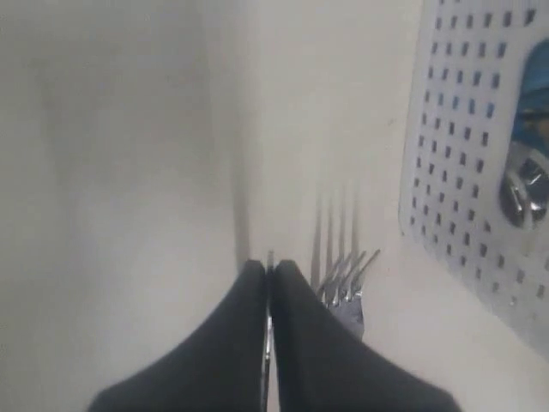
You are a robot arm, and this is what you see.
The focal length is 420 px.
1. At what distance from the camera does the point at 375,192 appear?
About 18.1 centimeters from the camera.
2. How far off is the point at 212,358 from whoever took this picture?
I'd say 6.7 centimeters.
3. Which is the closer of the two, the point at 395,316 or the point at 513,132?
The point at 513,132 is closer to the camera.
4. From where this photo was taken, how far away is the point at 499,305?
Looks like 13.8 centimeters.
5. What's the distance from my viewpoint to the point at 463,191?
About 14.8 centimeters.
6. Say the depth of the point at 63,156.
13.3 centimeters.
